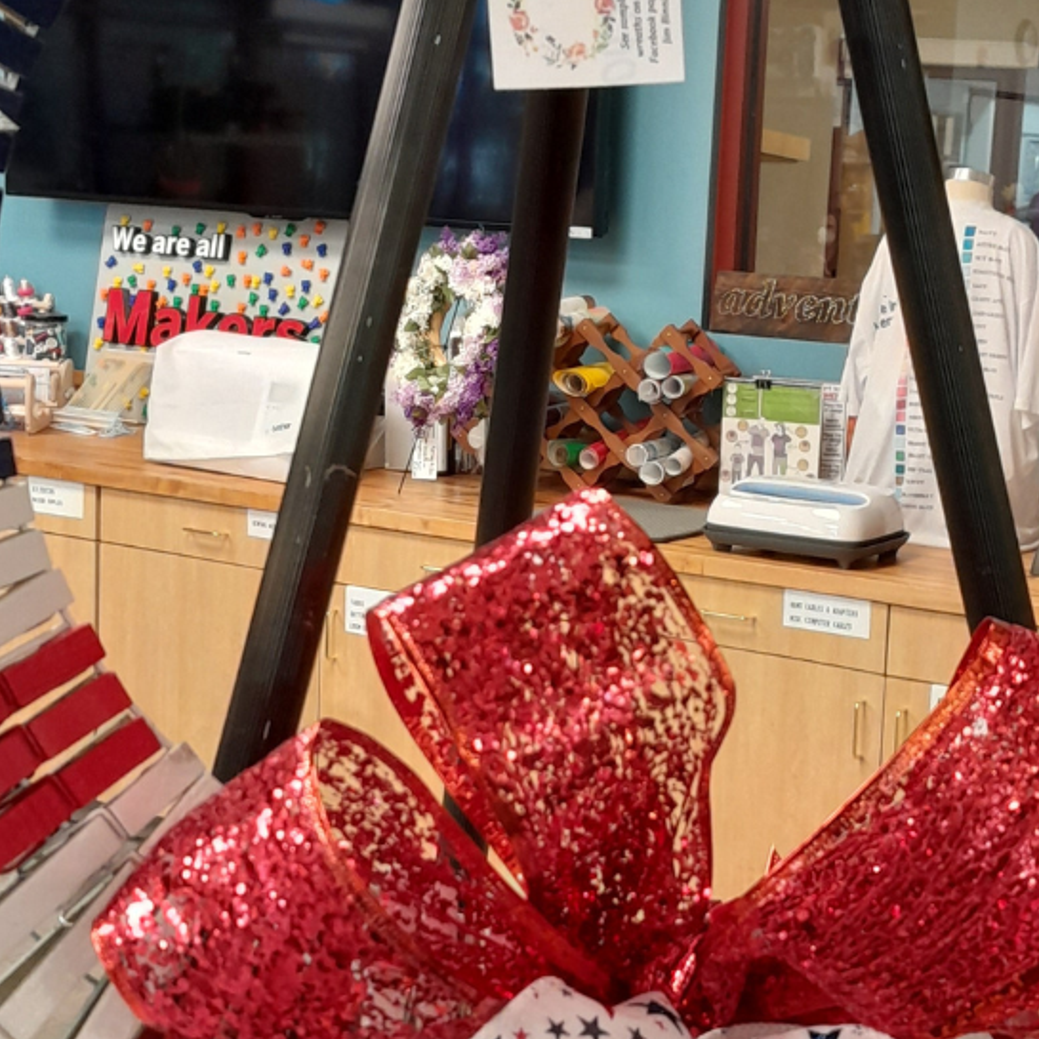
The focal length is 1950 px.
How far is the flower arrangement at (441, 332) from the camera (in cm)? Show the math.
Opposite edges: (478, 230), (454, 432)
Real size ≈ 38.8 cm
Apparent size = √((478 − 454)² + (432 − 230)²) = 203 px
Depth = focal length × real size ÷ apparent size = 1950 × 38.8 ÷ 203 = 372.7 cm
